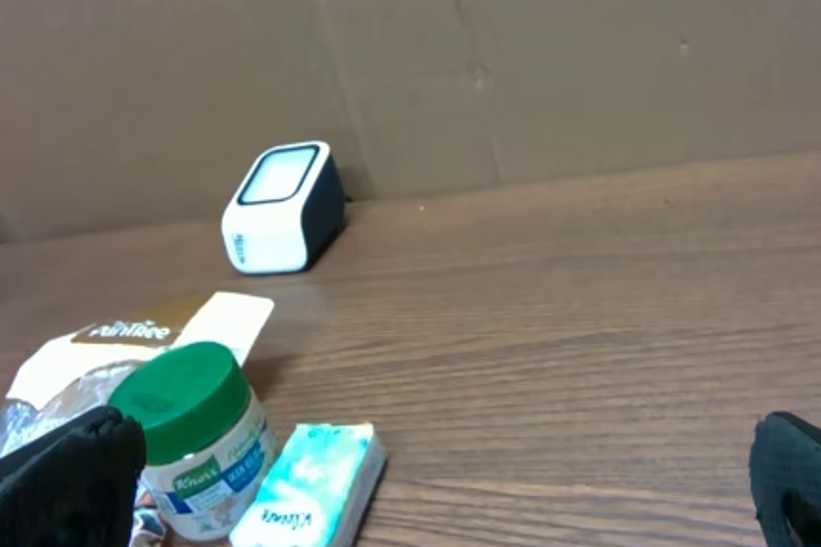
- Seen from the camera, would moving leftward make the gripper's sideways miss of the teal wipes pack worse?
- No
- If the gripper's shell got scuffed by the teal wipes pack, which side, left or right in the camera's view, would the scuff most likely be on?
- Left
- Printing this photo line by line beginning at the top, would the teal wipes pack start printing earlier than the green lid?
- No
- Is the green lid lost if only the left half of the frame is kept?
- No
